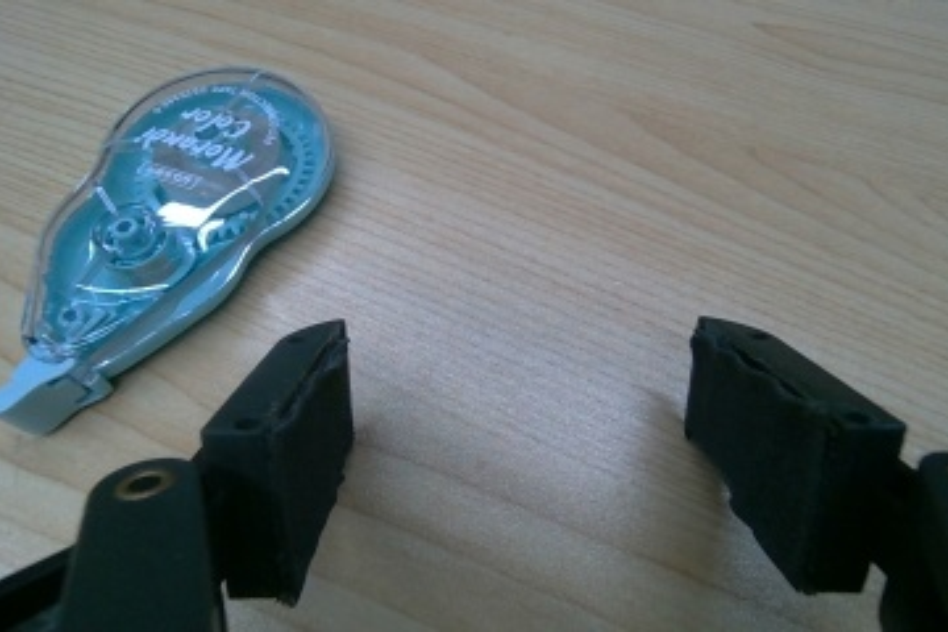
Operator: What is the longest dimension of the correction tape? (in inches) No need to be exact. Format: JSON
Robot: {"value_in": 3}
